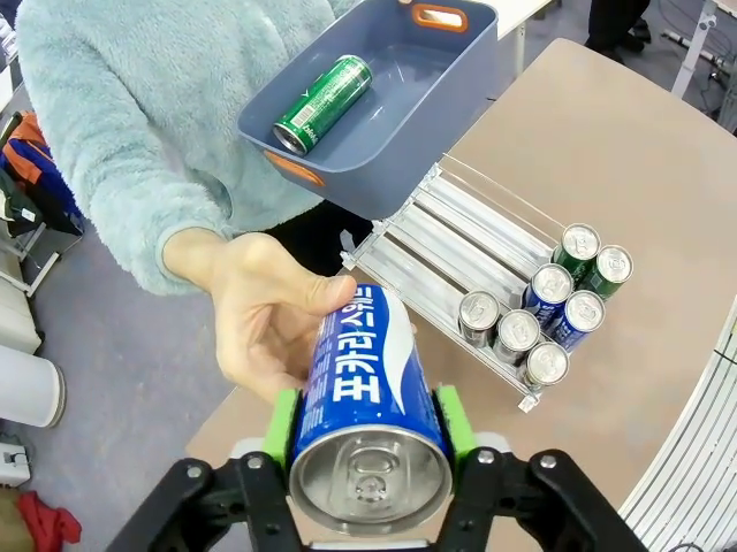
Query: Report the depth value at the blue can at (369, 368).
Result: 13.6cm.
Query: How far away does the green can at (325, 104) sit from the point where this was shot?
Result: 45.3cm.
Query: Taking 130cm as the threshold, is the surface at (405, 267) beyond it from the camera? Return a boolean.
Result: False
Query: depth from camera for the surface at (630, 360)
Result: 54.4cm.
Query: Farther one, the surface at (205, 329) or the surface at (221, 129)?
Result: The surface at (205, 329).
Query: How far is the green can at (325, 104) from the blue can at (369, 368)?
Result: 39.7cm.
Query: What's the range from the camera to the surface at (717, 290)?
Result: 54.0cm.
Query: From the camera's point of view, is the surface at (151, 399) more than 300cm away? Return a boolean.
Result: False
